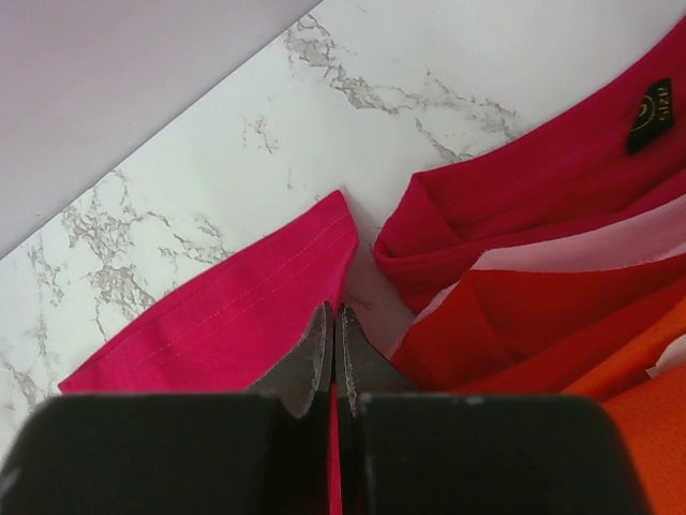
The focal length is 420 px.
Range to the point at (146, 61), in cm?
17.8 centimeters.
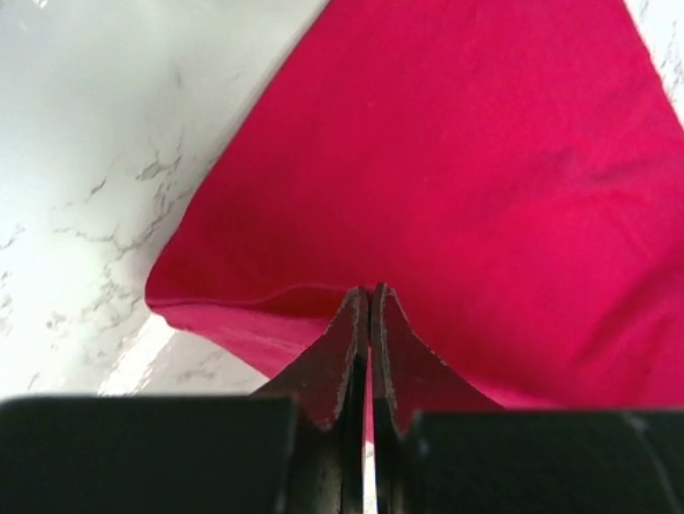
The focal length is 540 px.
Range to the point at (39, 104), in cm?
20.2 centimeters.
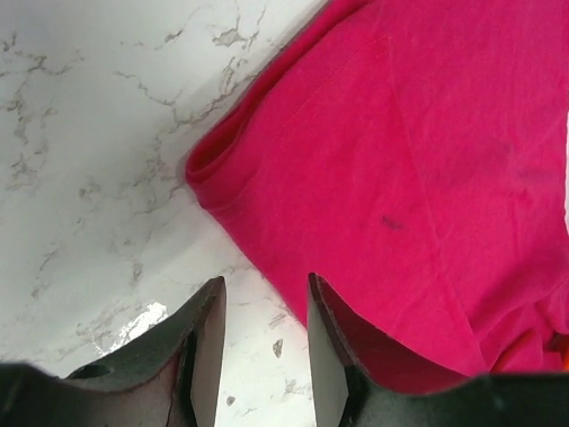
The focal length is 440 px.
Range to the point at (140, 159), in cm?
14.2 centimeters.
